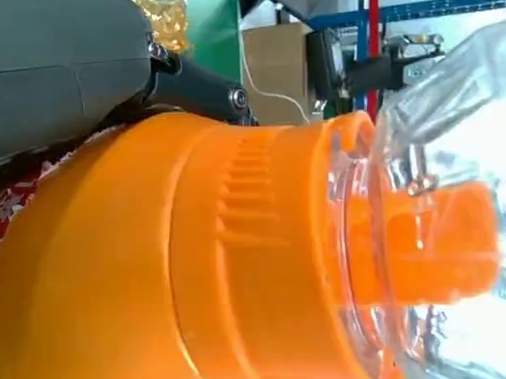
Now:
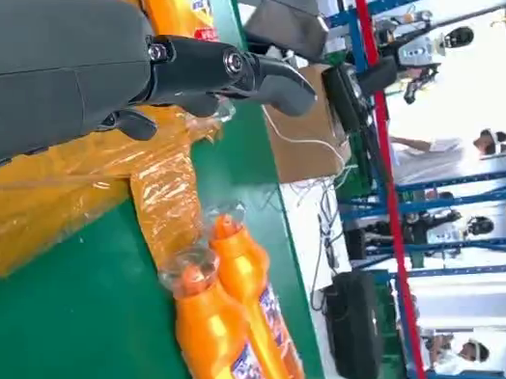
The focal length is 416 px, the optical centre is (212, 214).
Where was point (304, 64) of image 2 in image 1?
[290, 20]
